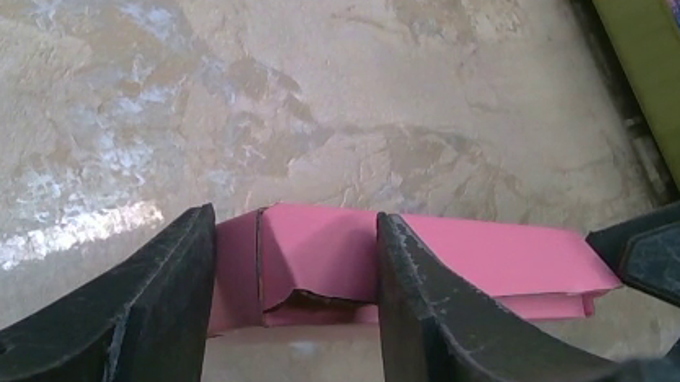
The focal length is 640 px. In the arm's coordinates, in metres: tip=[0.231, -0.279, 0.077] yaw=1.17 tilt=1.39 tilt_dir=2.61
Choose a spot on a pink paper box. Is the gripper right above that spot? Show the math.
Pink paper box: at (295, 265)
Going straight down, the gripper lands at: (294, 229)
Error right in the picture ≈ -0.006 m
Error up in the picture ≈ -0.012 m
Picture right, in the arm's axes = (cos(yaw), sin(yaw)) = (cos(1.17), sin(1.17)) = (0.390, 0.921)
Picture up, in the arm's axes = (-sin(yaw), cos(yaw)) = (-0.921, 0.390)
Move = error right * picture right + error up * picture up = -0.006 * (0.390, 0.921) + (-0.012) * (-0.921, 0.390) = (0.009, -0.010) m
Target = tip + move = (0.231, -0.279) + (0.009, -0.010) = (0.240, -0.289) m
Distance to move = sqrt(0.009^2 + (-0.010)^2) = 0.013 m
Lined up (within 0.02 m)? 0.013 < 0.02, so yes
